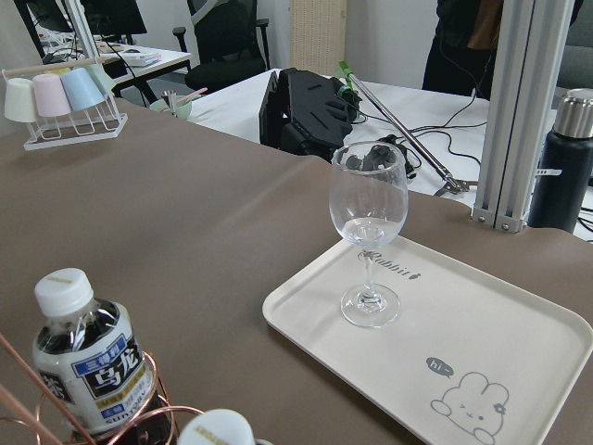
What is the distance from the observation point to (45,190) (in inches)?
33.41

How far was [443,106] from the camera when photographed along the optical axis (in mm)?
1242

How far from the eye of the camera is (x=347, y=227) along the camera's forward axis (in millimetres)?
411

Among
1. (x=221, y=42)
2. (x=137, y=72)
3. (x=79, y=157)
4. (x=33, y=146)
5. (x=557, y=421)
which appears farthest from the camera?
(x=221, y=42)

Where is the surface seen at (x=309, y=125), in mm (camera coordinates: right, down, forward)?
(26, -201, 903)

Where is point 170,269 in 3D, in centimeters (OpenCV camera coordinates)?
(-18.0, 6.8, 60.5)

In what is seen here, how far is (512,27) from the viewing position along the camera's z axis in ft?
1.498

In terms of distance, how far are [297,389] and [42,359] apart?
0.238 metres

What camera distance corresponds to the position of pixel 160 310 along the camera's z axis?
21.31 inches

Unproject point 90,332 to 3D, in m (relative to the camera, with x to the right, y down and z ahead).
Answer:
(-0.135, 0.073, 0.280)

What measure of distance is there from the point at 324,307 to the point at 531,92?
0.339m

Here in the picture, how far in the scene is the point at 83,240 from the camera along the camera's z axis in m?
0.688

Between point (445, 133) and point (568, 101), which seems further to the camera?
point (445, 133)

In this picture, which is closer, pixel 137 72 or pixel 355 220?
pixel 355 220

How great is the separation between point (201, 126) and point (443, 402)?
2.742 feet

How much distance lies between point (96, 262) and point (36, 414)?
25.2 cm

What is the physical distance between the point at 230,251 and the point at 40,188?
493mm

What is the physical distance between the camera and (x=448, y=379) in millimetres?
418

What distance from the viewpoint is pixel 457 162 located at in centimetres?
96.9

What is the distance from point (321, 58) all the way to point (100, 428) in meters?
2.708

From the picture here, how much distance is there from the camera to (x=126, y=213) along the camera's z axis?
0.740m

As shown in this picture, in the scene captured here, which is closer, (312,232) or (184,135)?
(312,232)

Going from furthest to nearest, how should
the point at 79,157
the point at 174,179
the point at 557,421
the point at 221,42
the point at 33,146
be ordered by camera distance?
the point at 221,42, the point at 33,146, the point at 79,157, the point at 174,179, the point at 557,421
